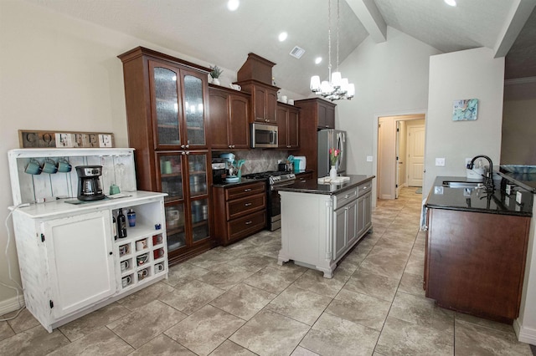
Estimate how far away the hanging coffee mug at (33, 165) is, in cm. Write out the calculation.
Edges: (25, 166), (41, 166)
Real size: about 14.4 cm
Size in the image = 41 - 25 = 16 px
Focal length: about 270 px
Depth = focal length * real size / size in the image = 270 * 14.4 / 16 = 243.0 cm
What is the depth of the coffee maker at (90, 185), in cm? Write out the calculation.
Edges: (90, 165), (90, 201)
Real size: about 32.6 cm
Size in the image = 201 - 165 = 36 px
Depth = focal length * real size / size in the image = 270 * 32.6 / 36 = 244.5 cm
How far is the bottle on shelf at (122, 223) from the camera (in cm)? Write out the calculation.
Edges: (120, 208), (123, 238)
Real size: about 28.7 cm
Size in the image = sqrt((123 - 120)^2 + (238 - 208)^2) = 30 px
Depth = focal length * real size / size in the image = 270 * 28.7 / 30 = 258.3 cm
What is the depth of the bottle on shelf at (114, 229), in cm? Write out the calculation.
Edges: (113, 216), (116, 239)
Real size: about 22.0 cm
Size in the image = sqrt((116 - 113)^2 + (239 - 216)^2) = 23 px
Depth = focal length * real size / size in the image = 270 * 22.0 / 23 = 258.3 cm
